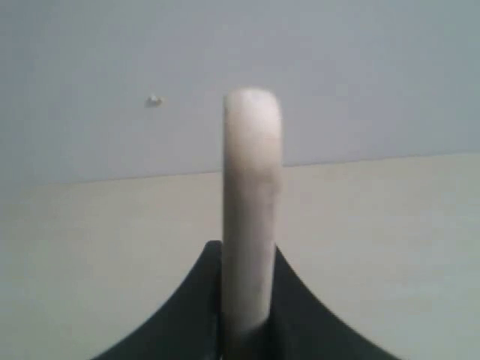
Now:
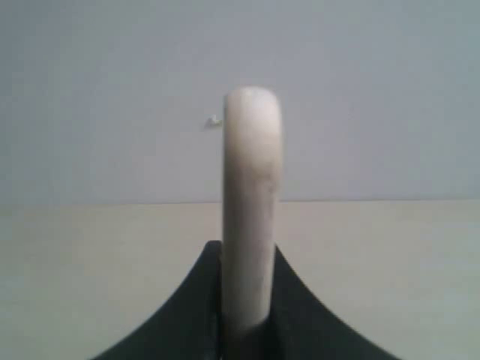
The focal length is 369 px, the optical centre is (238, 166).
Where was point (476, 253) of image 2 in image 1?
[382, 210]
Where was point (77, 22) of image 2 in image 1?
[22, 17]
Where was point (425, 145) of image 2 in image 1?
[345, 113]
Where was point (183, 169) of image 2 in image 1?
[137, 148]
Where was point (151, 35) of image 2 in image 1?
[89, 24]
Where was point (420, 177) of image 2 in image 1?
[345, 144]
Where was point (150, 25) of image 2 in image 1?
[86, 15]
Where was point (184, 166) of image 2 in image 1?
[138, 145]
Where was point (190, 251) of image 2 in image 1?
[141, 223]
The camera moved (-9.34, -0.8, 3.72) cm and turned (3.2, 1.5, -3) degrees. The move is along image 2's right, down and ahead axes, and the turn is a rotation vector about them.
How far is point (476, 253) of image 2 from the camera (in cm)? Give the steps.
Same point in image 1: (382, 210)
Lens distortion: small
With the camera's turn undone = (382, 210) rotated by (-3.2, -1.5, 3) degrees = (369, 238)
Shift in x = 369 - 476 = -107 px
Pixels from centre = 369 - 238 = 131 px
Depth = (focal length * move right - pixels from centre * move ahead) / shift = (369 * (-9.34) - 131 * 3.72) / (-107) = (-3446.46 - 487.32) / (-107) = -3933.78 / (-107) = 36.8 cm
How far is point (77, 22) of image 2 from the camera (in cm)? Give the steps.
Same point in image 1: (22, 17)
Lens distortion: small
With the camera's turn undone = (22, 17) rotated by (-3.2, -1.5, 3) degrees = (21, 27)
Shift in x = 21 - 77 = -56 px
Pixels from centre = 21 - 238 = -217 px
Depth = (focal length * move right - pixels from centre * move ahead) / shift = (369 * (-9.34) - (-217) * 3.72) / (-56) = (-3446.46 - (-807.24)) / (-56) = -2639.22 / (-56) = 47.1 cm
